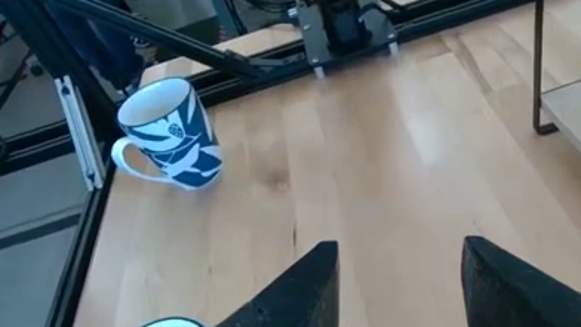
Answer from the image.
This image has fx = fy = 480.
For this image, is the camera closer to the point at [34, 207] or not, when compared with the point at [22, 108]? -> Yep
How much distance separates the camera from the point at [558, 76]? In cm, please. -> About 50.9 centimetres from the camera.
From the camera, how far is the point at [446, 281]? In cm, please. -> I'd estimate 37.7 centimetres.
depth of the point at [25, 278]
In cm, please. -> It's roughly 192.2 centimetres from the lens.
What depth would a depth sensor at the camera report for the point at [94, 199]? In cm, please. -> Looks like 63.3 centimetres.
Estimate depth: the point at [349, 141]. In cm, please. -> 55.1 centimetres, roughly.
How much distance lies between the point at [34, 207] and the point at [25, 278], point to point? In cm, please. -> Approximately 42.4 centimetres.
